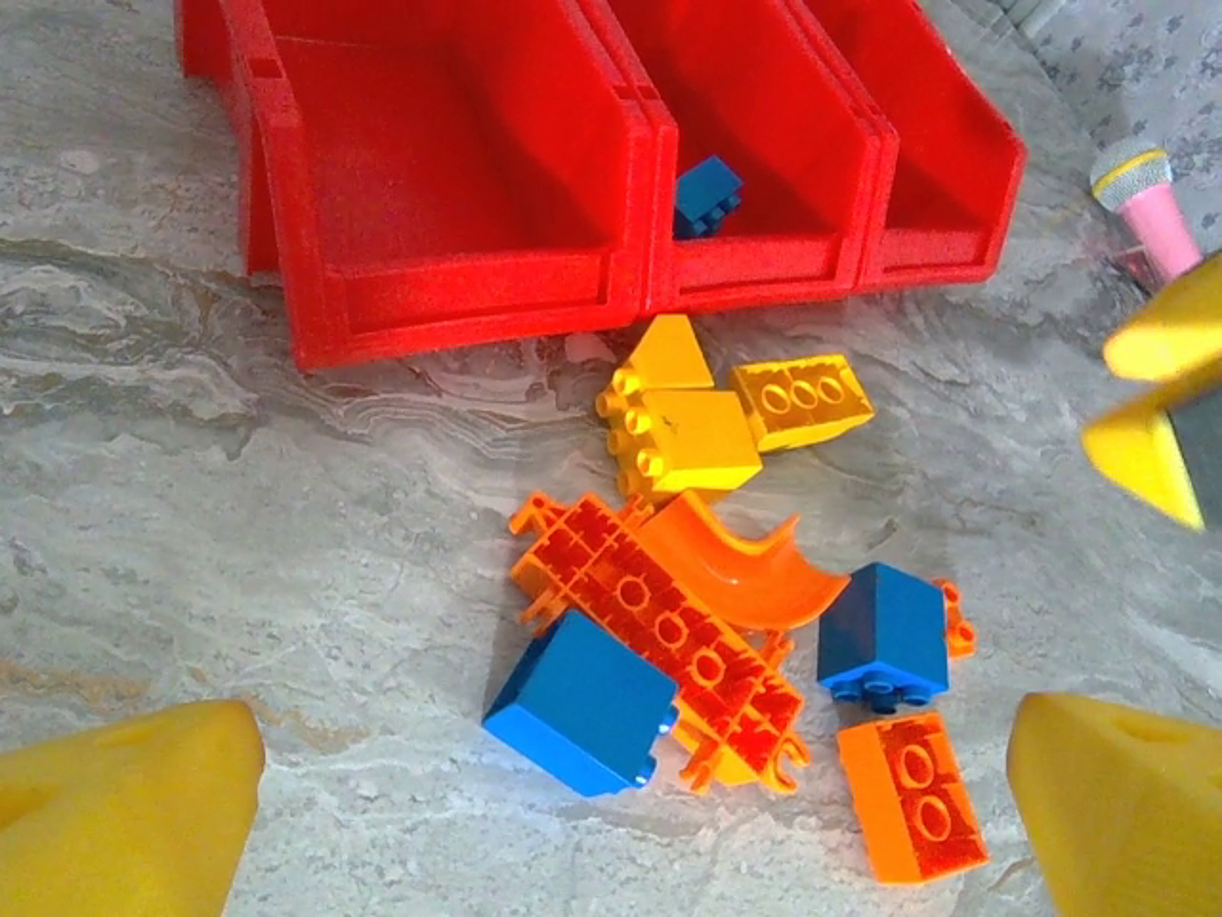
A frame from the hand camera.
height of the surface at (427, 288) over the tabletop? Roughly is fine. Roughly 0.04 m
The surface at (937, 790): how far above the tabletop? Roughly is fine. Roughly 0.02 m
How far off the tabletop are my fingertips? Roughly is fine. Roughly 0.13 m
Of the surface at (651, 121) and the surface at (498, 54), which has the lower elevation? The surface at (498, 54)
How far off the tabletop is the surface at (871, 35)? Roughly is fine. Roughly 0.05 m
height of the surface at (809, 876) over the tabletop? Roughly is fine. Roughly 0.00 m
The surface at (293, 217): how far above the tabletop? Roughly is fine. Roughly 0.06 m
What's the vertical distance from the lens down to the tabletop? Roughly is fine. Roughly 0.22 m
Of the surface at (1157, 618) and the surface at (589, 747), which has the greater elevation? The surface at (589, 747)
